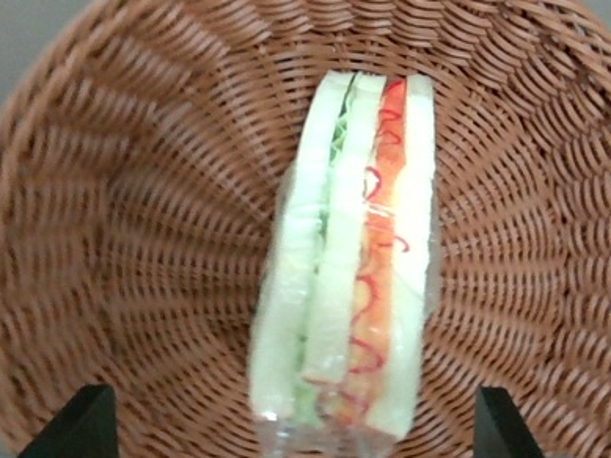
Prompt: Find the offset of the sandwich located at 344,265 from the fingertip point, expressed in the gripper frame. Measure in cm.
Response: About 1.2 cm to the right, 2.7 cm up and 3.5 cm forward.

